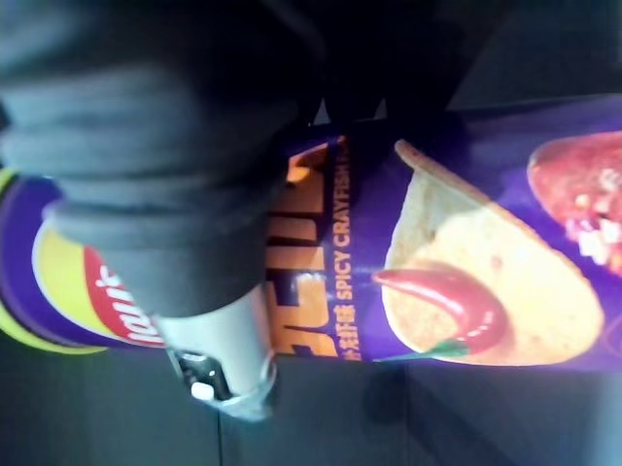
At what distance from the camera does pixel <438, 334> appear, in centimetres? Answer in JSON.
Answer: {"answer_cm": 7.5}
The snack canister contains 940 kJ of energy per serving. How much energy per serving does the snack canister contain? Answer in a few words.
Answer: 940 kJ
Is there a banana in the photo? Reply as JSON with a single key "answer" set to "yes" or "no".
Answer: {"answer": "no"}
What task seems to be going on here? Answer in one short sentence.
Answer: A gripper seems to be grasping or handling a snack canister.
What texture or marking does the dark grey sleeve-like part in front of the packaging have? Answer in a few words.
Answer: Ridges or folds across it
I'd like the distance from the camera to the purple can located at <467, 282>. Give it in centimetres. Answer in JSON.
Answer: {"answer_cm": 6.9}
